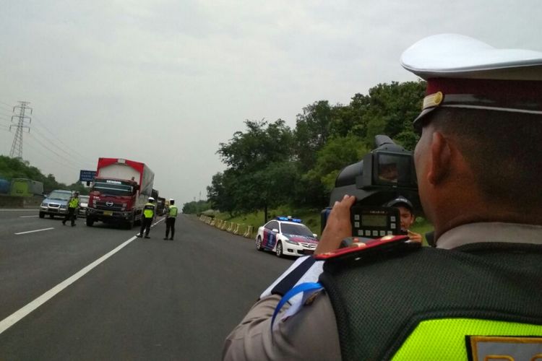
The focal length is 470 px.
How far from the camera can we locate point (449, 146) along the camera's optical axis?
1226 millimetres

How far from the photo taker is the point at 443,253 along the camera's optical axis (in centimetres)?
110

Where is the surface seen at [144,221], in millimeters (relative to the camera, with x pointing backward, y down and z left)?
(-21547, 1887, 5861)

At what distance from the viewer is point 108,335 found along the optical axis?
216 inches

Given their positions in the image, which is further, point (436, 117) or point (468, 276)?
point (436, 117)

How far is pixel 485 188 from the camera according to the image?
46.6 inches

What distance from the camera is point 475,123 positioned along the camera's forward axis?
1183mm

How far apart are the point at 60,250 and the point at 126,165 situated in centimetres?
1446

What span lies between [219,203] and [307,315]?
68464 millimetres

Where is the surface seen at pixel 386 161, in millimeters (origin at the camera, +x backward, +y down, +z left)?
(-1518, -62, -377)

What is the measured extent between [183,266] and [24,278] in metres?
4.22

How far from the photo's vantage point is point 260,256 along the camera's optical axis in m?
17.8

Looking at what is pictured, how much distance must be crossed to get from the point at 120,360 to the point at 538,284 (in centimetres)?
447

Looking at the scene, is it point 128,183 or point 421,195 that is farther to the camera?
point 128,183

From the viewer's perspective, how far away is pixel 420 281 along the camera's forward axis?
1035mm

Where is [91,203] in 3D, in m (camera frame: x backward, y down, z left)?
(-25.61, 1.25, 9.86)

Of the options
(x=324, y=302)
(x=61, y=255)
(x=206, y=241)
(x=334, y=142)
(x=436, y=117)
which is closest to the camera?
(x=324, y=302)

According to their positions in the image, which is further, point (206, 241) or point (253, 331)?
point (206, 241)

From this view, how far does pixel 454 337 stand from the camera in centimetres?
98

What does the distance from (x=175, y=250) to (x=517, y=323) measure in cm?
1635

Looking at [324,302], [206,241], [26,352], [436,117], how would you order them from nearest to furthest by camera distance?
[324,302] → [436,117] → [26,352] → [206,241]

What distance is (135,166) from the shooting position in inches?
1093

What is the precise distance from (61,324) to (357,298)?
19.1 ft
